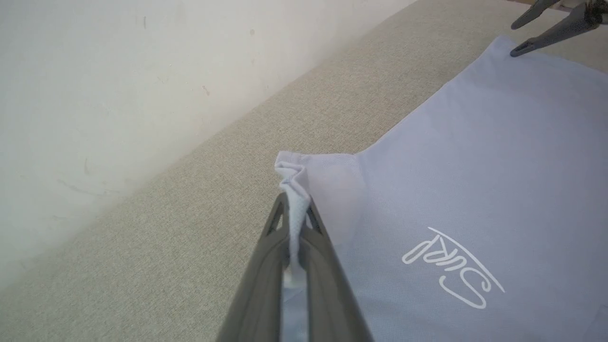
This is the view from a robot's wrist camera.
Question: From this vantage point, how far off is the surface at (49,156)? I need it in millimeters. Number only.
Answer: 311

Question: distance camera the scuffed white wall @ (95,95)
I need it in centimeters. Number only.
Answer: 31

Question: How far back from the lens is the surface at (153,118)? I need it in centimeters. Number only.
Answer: 37

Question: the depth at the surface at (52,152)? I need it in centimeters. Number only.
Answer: 31

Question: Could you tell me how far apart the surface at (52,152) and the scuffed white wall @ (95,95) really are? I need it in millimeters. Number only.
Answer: 102

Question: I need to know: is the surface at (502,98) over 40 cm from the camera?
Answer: nope

